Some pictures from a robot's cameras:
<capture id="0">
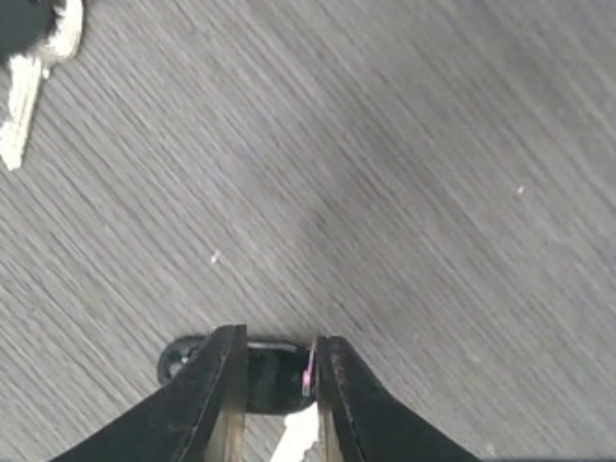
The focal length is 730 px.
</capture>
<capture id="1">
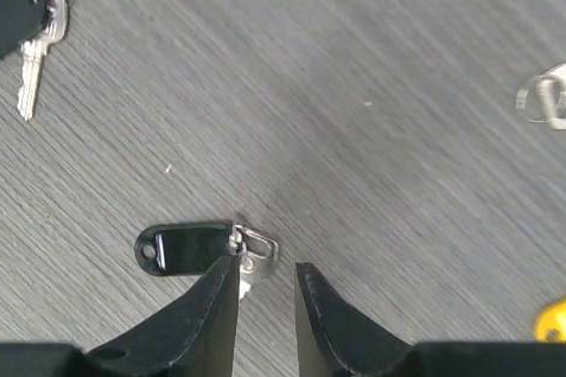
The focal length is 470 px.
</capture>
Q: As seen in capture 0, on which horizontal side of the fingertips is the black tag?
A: Left
